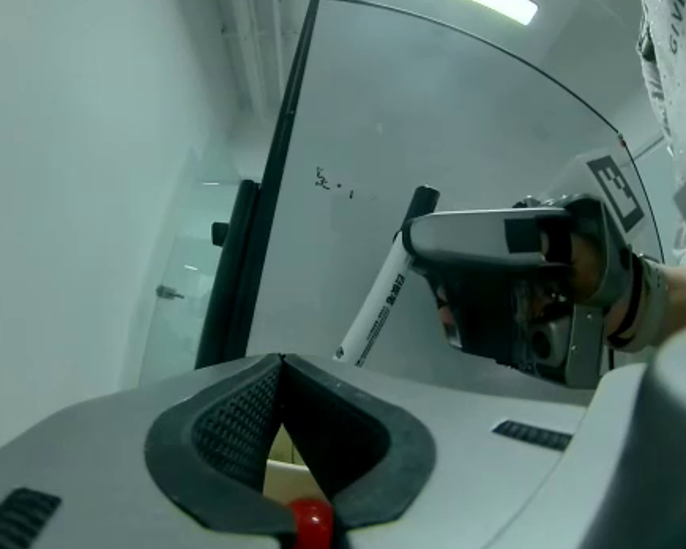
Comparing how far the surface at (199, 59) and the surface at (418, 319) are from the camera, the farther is the surface at (199, 59).
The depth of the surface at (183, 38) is 97.9 cm.
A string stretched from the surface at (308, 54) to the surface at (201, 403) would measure 44.6 cm.
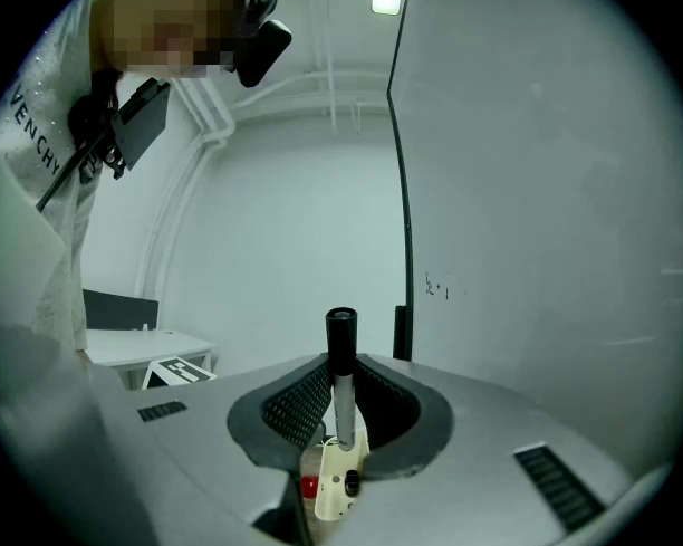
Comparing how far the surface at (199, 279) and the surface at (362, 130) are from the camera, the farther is the surface at (362, 130).
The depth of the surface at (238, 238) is 139.5 cm.
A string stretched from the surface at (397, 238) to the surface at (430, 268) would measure 126.3 cm.
